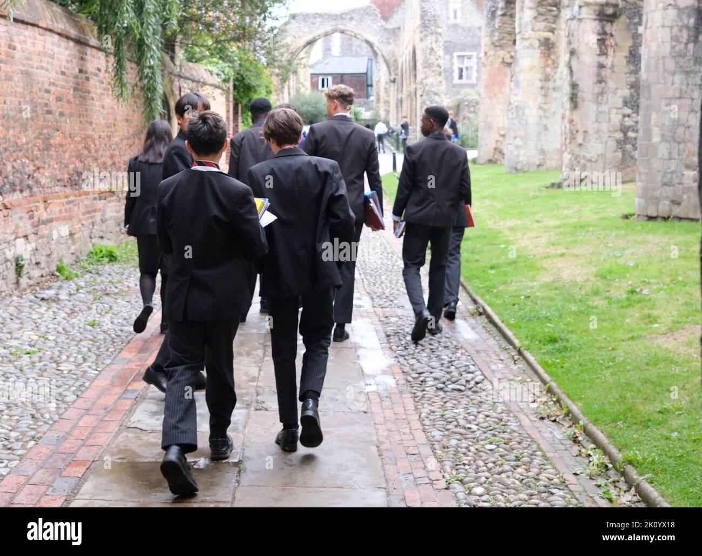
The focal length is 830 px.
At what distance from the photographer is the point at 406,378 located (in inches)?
255

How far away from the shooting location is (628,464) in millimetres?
4543

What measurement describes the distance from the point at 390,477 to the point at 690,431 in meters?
1.82

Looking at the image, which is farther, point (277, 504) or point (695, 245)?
point (695, 245)

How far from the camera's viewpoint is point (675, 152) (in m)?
12.2

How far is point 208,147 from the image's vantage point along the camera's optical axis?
4.21m

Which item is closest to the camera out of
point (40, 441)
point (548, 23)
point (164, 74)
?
point (40, 441)

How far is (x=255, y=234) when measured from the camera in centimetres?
417

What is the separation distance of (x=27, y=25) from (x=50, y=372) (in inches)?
196

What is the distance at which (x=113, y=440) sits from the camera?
16.0 feet

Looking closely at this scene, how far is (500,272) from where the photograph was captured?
10.5 m

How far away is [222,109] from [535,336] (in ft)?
47.1

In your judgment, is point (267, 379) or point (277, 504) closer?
point (277, 504)

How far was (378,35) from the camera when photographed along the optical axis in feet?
180

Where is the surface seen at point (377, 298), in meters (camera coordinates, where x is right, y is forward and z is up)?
(0.30, 9.49, -0.23)

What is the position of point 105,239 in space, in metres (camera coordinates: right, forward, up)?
(-3.54, 12.01, 0.55)

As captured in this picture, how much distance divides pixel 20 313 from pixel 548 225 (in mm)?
8581

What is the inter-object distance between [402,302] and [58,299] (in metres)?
3.70

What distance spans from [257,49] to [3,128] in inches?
434

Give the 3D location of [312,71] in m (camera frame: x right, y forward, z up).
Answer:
(-3.63, 78.38, 19.39)

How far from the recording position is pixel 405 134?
36625mm

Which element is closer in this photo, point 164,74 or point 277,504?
point 277,504

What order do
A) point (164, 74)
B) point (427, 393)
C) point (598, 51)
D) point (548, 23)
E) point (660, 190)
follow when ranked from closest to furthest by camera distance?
1. point (427, 393)
2. point (660, 190)
3. point (164, 74)
4. point (598, 51)
5. point (548, 23)
